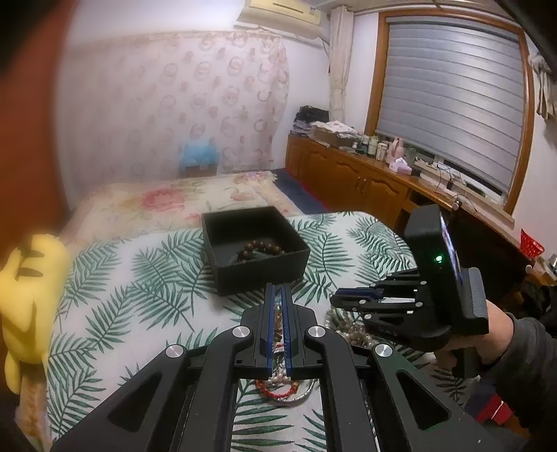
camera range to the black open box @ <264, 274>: 0.3 metres.
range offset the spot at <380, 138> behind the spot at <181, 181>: 0.5 metres.
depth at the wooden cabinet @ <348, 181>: 1.6 metres.
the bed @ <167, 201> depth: 1.1 metres.
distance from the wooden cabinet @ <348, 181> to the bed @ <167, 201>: 1.3 metres.
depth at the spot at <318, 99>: 2.1 metres.
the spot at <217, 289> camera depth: 0.3 metres.
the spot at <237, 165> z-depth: 2.1 metres.
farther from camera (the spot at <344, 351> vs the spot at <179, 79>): The spot at <179, 79>.
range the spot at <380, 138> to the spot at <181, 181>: 1.8 metres.
